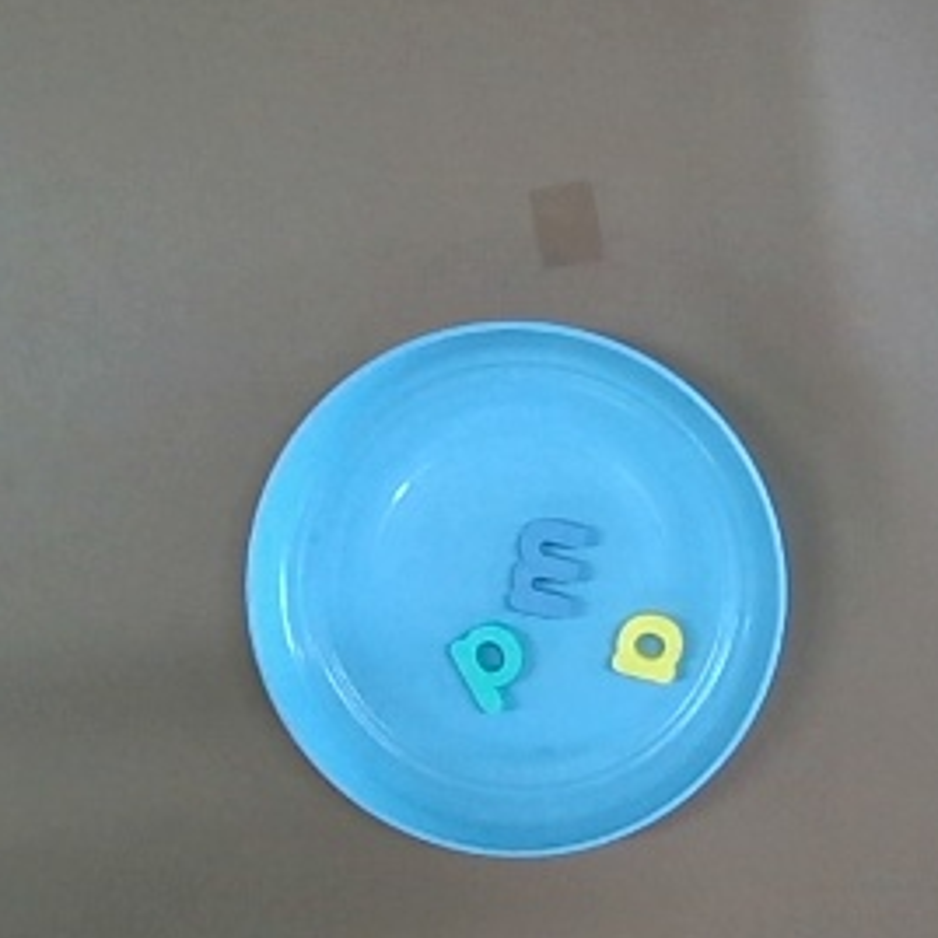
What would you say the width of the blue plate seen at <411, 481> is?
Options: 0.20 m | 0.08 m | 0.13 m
0.20 m
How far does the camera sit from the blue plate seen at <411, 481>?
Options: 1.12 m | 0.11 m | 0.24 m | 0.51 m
0.51 m
